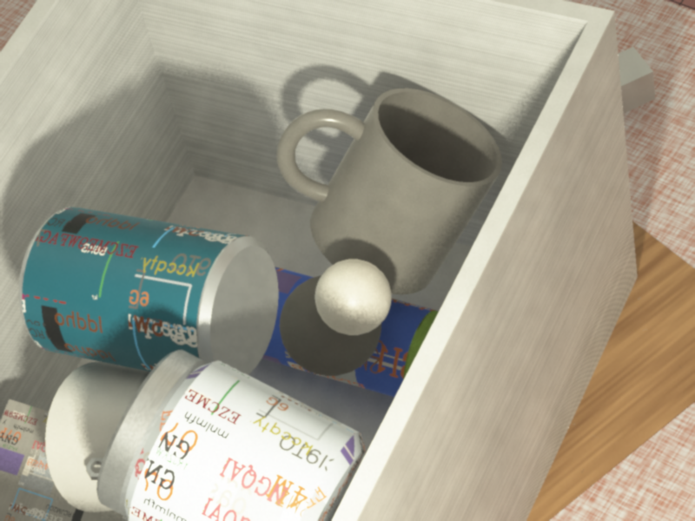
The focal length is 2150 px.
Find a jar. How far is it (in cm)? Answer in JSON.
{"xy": [224, 450], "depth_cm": 93.2}
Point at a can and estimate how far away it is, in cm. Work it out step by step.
Location: (147, 291)
Edge pixels: (20, 273), (275, 316)
Span in the image = √((275 − 20)² + (316 − 273)²) = 259 px
Physical span ≈ 12.7 cm
Distance from the camera = focal length × physical span ÷ span in the image = 2150 × 12.7 ÷ 259 = 105.4 cm
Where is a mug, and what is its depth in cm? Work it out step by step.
Location: (393, 191)
Edge pixels: (293, 120), (464, 228)
Span in the image = √((464 − 293)² + (228 − 120)²) = 202 px
Physical span ≈ 10.8 cm
Distance from the camera = focal length × physical span ÷ span in the image = 2150 × 10.8 ÷ 202 = 115.0 cm
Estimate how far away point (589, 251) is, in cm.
114.6
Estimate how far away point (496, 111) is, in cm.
116.9
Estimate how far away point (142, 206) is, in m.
1.297
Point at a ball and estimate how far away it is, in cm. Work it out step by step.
Location: (353, 297)
Edge pixels: (326, 270), (379, 323)
Span in the image = √((379 − 326)² + (323 − 270)²) = 75 px
Physical span ≈ 3.9 cm
Distance from the camera = focal length × physical span ÷ span in the image = 2150 × 3.9 ÷ 75 = 111.8 cm
